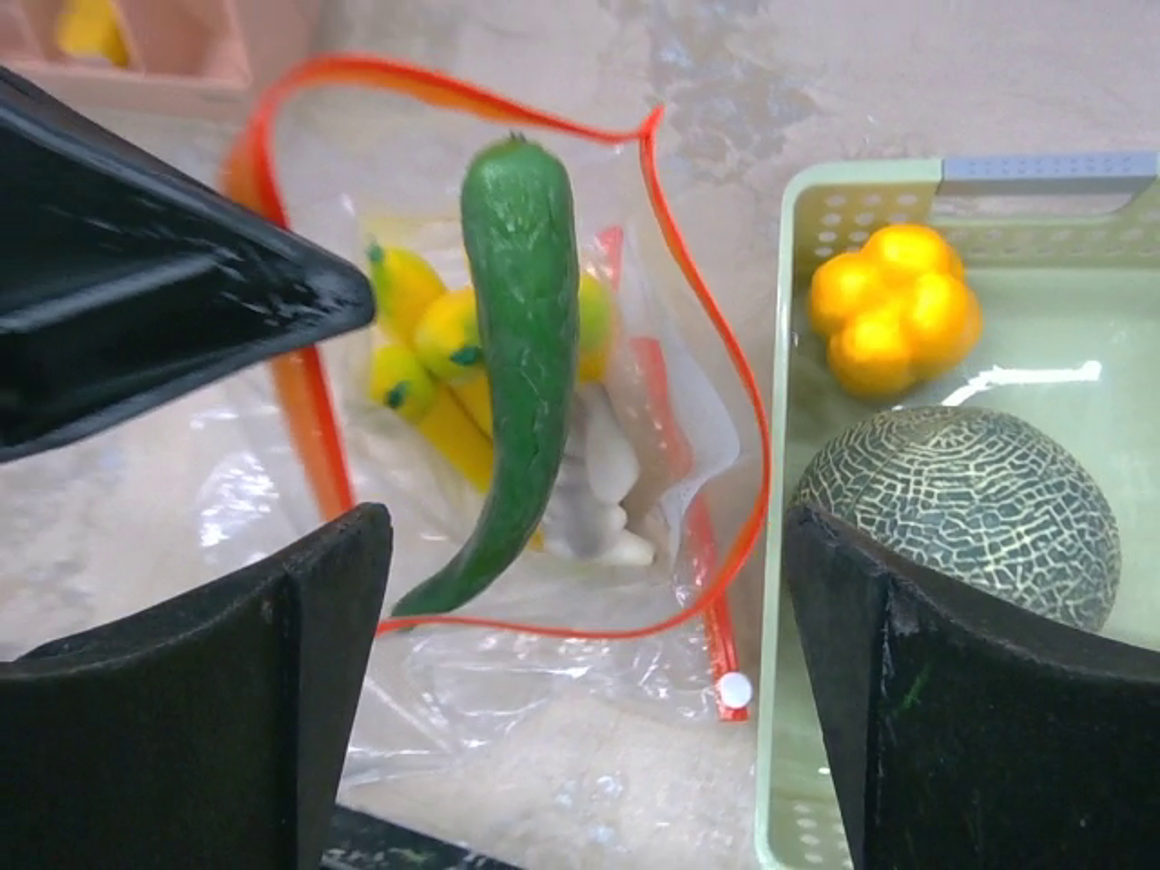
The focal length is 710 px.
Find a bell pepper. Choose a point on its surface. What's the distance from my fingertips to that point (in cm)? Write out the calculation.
Where the fingertips would meet: pixel (586, 520), depth: about 15.0 cm
Bell pepper: pixel (896, 316), depth: about 28.9 cm
Ahead = object depth - fingertip depth = 28.9 - 15.0 = 13.9 cm
Right of the fingertips: about 12.5 cm
Down from the fingertips: about -6.8 cm
Straight-line distance = sqrt(ahead^2 + right^2 + down^2) = sqrt(13.9^2 + 12.5^2 + (-6.8)^2) = 19.9 cm
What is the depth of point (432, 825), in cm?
37.6
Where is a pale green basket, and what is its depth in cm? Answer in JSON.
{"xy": [1053, 234], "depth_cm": 32.4}
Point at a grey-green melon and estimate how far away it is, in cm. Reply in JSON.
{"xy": [965, 490], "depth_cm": 23.9}
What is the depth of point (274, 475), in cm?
42.5
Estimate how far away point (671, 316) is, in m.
0.394
